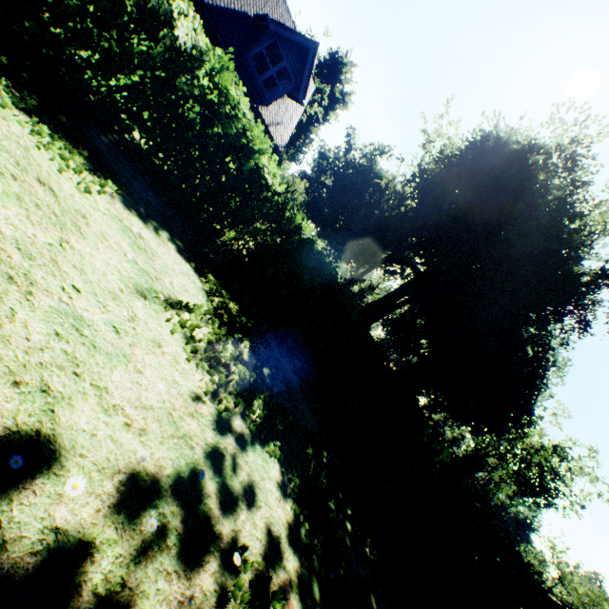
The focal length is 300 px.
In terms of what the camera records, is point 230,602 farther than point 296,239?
No

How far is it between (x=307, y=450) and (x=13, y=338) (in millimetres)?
4636

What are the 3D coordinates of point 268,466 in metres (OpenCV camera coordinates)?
(-0.44, 2.01, 3.78)

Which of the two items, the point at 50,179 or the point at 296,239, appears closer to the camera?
the point at 50,179

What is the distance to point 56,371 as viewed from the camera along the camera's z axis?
196 centimetres

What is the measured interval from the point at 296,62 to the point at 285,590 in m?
17.4

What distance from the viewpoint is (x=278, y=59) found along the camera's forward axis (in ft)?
60.5

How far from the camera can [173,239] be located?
524cm

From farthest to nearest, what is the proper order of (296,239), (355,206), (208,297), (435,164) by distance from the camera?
(355,206), (435,164), (296,239), (208,297)

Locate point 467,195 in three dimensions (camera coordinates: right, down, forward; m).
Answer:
(15.43, -10.30, 28.80)

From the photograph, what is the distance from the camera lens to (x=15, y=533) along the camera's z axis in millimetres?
1393

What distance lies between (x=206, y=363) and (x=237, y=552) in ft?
6.53

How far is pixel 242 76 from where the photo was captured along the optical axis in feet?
42.8

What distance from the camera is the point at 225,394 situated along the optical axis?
3.82m

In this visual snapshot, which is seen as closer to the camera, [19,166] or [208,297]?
[19,166]

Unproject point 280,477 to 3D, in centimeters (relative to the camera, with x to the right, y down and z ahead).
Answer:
(-31, 221, 389)

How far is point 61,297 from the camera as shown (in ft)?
7.63

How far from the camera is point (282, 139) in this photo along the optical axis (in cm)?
1568

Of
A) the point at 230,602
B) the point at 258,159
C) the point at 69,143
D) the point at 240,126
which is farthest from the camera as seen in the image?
the point at 258,159

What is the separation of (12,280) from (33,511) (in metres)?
1.44

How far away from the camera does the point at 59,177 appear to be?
3.19m

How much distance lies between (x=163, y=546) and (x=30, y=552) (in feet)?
2.52

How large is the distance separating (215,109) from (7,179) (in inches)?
162
